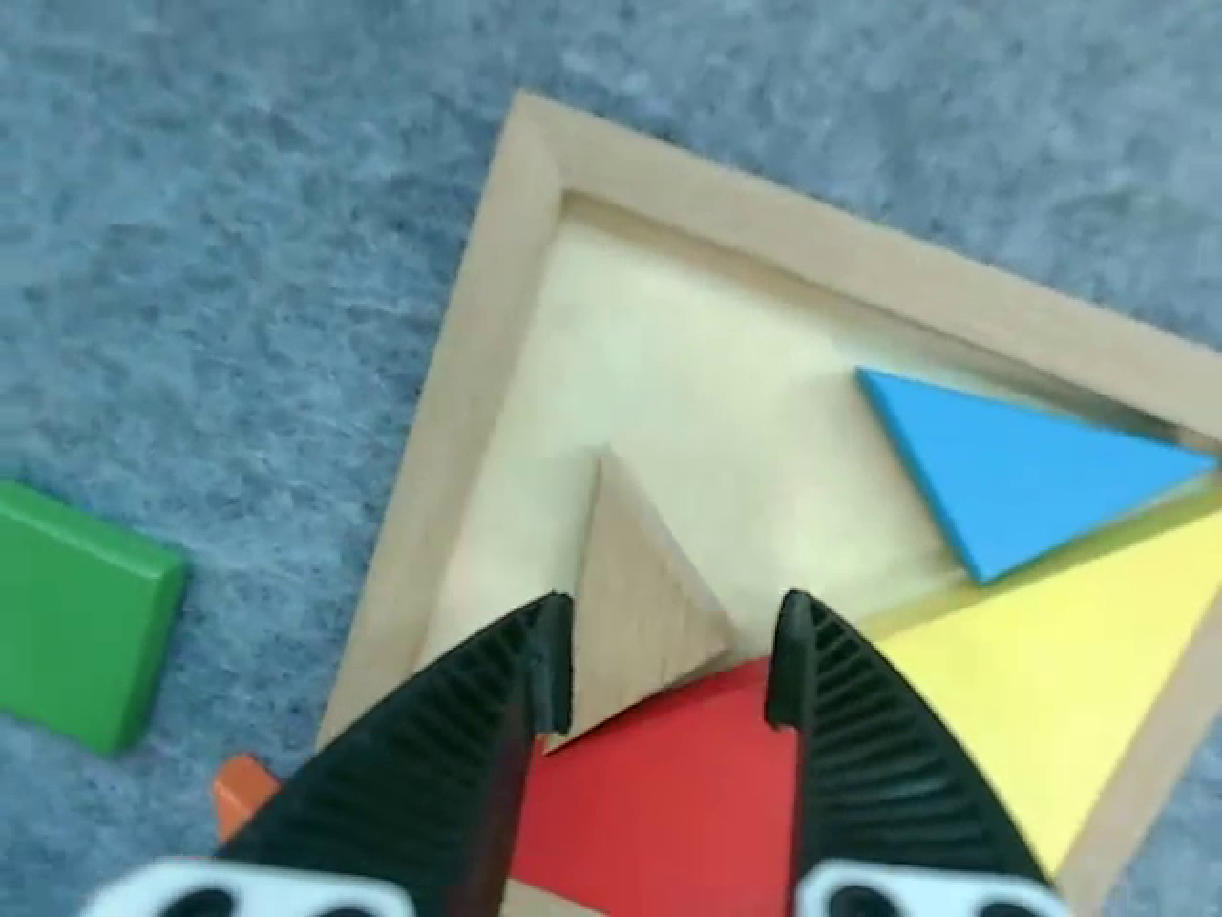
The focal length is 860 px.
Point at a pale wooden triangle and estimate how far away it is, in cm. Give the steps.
Position in the image: (638, 581)
Edge pixels: (575, 600), (733, 627)
Apparent size = sqrt((733 - 575)^2 + (627 - 600)^2) = 160 px
Actual size ≈ 2.4 cm
Depth = focal length * actual size / apparent size = 860 * 2.4 / 160 = 12.9 cm
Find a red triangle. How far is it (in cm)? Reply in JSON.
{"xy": [659, 810], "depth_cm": 12.9}
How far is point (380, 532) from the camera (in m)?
0.127
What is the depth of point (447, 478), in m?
0.125
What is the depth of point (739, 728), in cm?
12.5
